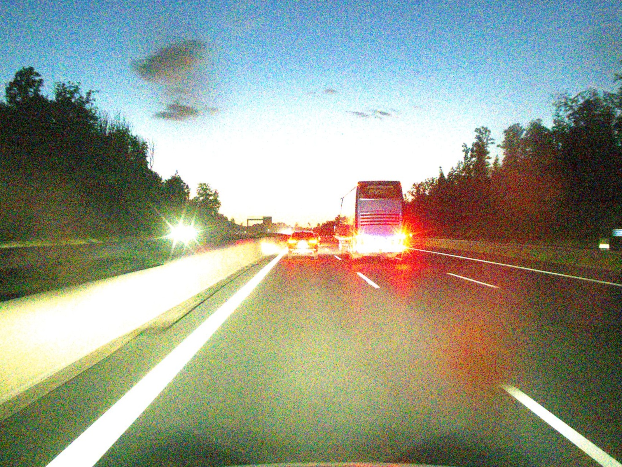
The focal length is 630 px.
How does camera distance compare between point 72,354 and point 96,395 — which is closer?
point 96,395

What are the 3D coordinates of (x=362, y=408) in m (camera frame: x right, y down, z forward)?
(0.46, 1.48, 5.59)

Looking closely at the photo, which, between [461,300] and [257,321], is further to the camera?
[461,300]

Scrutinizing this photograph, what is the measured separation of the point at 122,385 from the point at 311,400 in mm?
1903

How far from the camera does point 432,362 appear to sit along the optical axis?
24.7ft

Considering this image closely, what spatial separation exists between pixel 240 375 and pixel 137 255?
1021cm

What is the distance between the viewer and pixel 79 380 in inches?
254

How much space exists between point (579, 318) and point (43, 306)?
9080 millimetres

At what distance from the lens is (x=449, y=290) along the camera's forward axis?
16784mm

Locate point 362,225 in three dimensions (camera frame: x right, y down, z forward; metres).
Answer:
(2.53, -0.40, 31.09)

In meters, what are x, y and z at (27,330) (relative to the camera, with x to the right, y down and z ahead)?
(-2.94, 0.96, 6.55)

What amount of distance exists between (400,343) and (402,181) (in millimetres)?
22874

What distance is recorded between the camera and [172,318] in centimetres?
1159

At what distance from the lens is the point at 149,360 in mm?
7537

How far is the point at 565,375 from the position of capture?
6.88 meters

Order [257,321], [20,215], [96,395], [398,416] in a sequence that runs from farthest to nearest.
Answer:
[20,215]
[257,321]
[96,395]
[398,416]

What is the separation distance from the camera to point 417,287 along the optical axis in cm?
1759

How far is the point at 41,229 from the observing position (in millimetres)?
59723

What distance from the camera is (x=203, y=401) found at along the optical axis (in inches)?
227

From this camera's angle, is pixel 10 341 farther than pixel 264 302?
No

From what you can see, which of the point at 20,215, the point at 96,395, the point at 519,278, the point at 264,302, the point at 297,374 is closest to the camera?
the point at 96,395

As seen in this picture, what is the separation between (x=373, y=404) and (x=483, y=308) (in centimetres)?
778

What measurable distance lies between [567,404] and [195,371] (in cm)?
384
